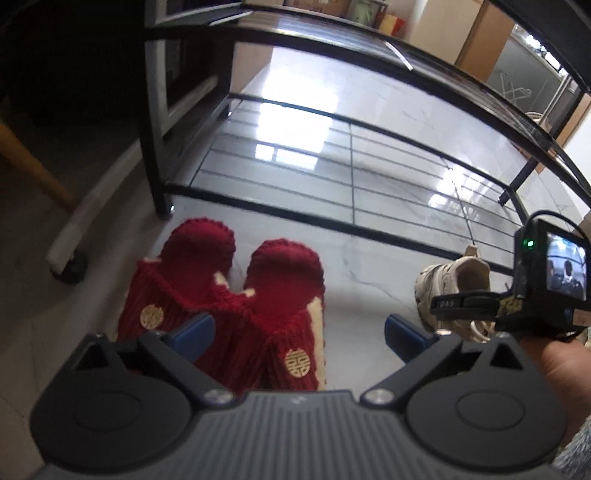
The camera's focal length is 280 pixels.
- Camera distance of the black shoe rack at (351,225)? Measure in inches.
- 13.4 inches
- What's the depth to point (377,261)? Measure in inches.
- 15.1 inches
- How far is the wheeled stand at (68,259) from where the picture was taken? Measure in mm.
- 230 millimetres
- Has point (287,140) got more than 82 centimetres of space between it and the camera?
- no
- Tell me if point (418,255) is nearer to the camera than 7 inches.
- no
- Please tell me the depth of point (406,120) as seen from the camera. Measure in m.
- 0.724 metres
